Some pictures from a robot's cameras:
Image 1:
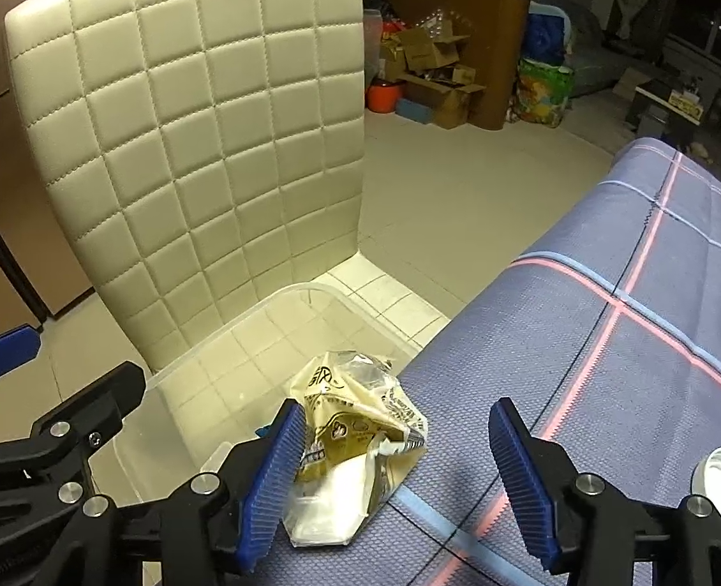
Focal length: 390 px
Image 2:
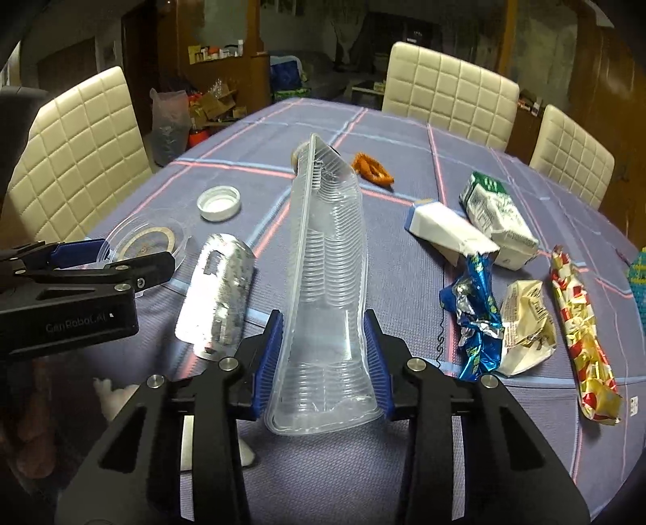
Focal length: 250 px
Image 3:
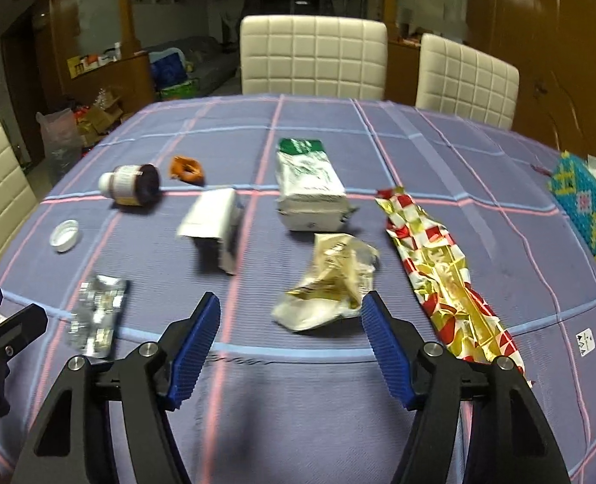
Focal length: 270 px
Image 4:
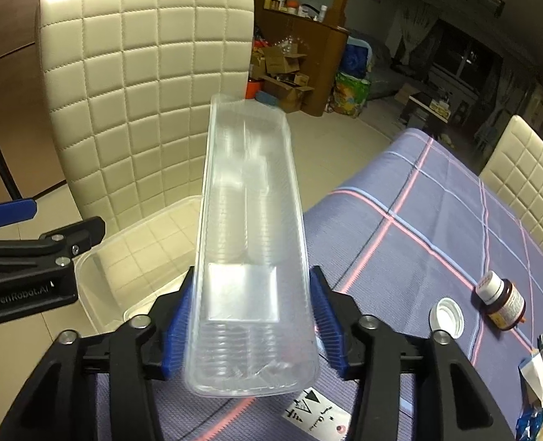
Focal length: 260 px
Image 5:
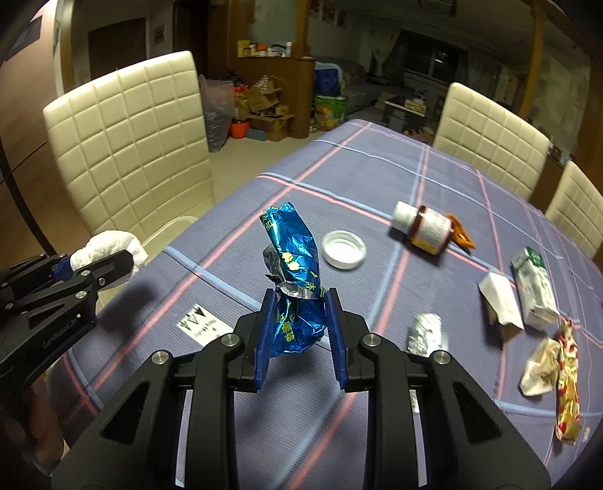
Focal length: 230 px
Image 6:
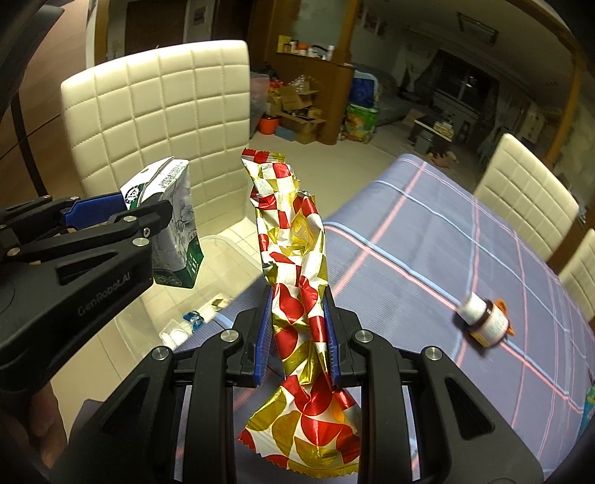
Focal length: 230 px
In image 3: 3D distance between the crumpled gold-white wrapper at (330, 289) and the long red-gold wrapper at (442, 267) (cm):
10.2
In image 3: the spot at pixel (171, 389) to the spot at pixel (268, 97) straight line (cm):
57.2
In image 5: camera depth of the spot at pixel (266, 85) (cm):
186.7
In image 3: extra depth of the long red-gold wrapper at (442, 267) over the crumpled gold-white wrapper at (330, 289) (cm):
3.0
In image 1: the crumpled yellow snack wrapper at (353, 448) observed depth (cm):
12.0
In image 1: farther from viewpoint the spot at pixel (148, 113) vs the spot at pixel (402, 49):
spot at pixel (402, 49)
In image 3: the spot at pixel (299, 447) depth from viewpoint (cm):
11.7
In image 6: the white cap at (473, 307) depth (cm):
18.5
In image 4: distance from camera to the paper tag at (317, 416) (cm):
12.1
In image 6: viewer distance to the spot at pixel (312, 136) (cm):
216.9
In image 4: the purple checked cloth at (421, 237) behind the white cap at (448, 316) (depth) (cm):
7.2
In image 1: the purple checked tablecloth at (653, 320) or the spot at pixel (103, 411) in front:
spot at pixel (103, 411)
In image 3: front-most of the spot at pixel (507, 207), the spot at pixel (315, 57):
spot at pixel (507, 207)
